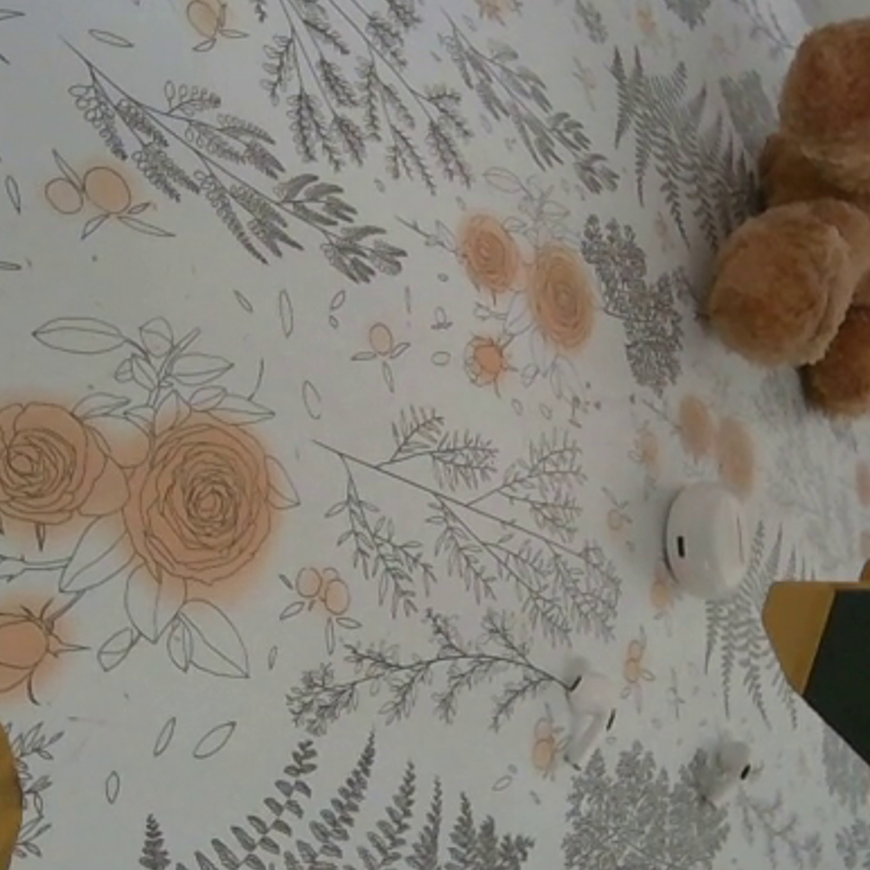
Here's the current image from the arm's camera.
how far sideways is the white charging case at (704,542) from the tool tip
In inches, please.
Answer:
4.3 inches to the right.
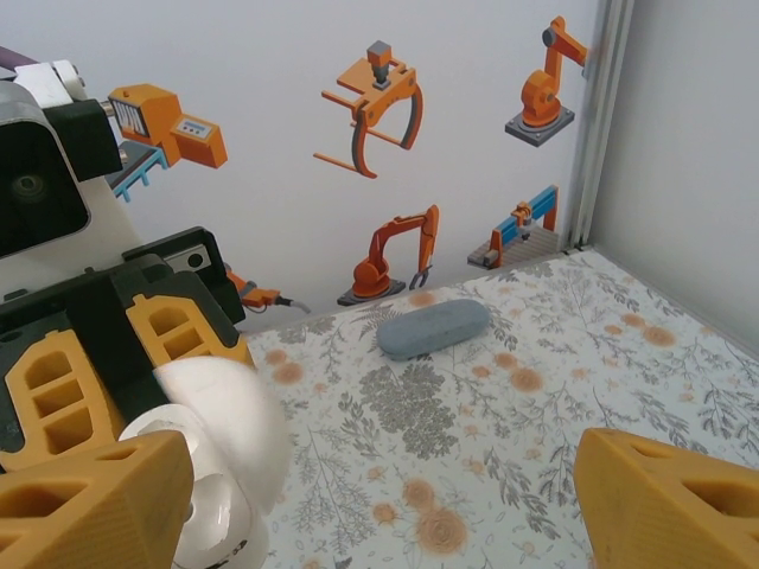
how far sideways is the patterned cloth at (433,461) from the tool tip
In inches, please.
Answer:
2.2 inches to the right.
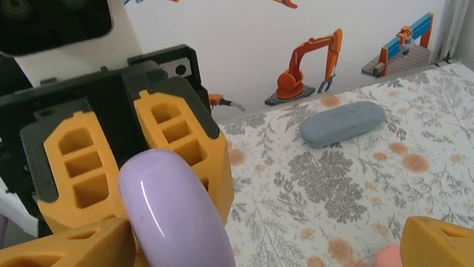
how far sideways is the lilac earbud from the tool tip
In inches, please.
Answer:
0.9 inches to the left.
